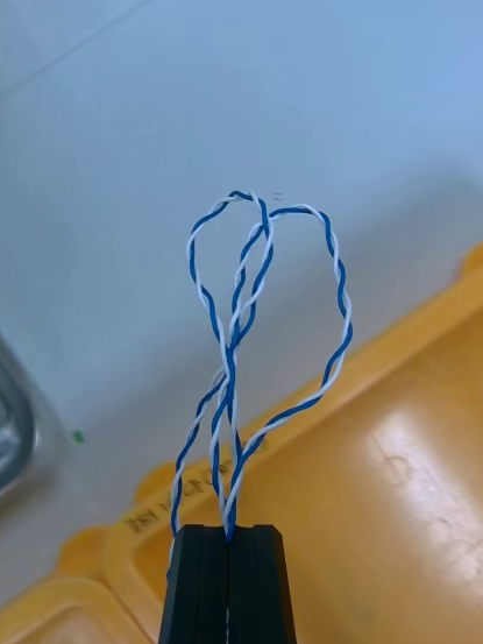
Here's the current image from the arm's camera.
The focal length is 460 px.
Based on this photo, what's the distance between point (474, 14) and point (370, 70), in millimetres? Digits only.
73
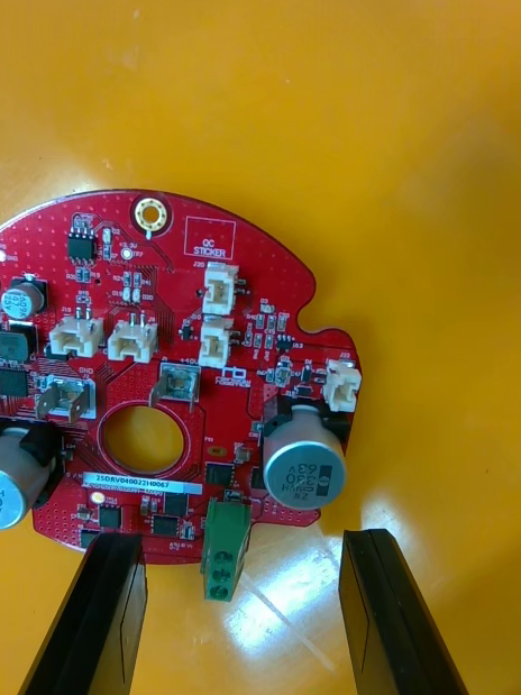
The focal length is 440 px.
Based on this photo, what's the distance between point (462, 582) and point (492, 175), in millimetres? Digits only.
103
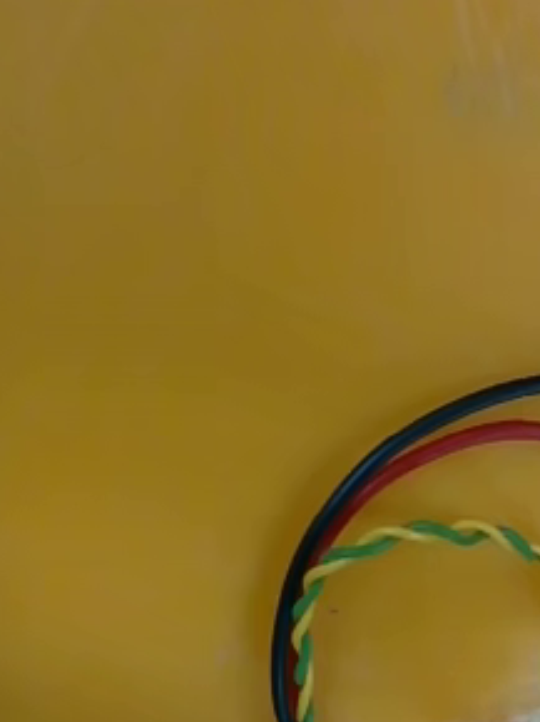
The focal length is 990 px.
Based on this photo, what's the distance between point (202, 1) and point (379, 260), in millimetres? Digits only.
30
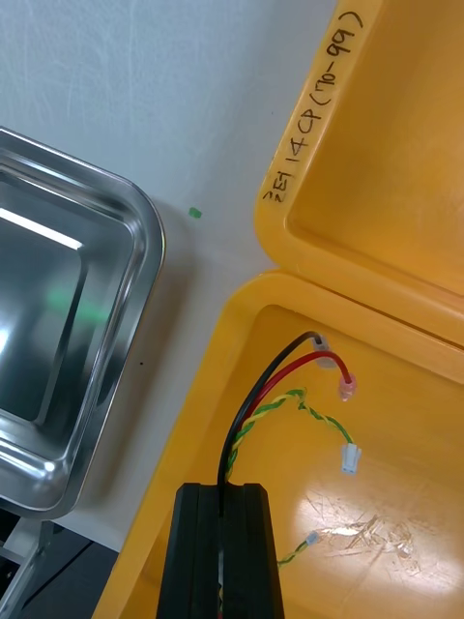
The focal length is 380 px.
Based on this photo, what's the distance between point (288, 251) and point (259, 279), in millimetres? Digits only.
18
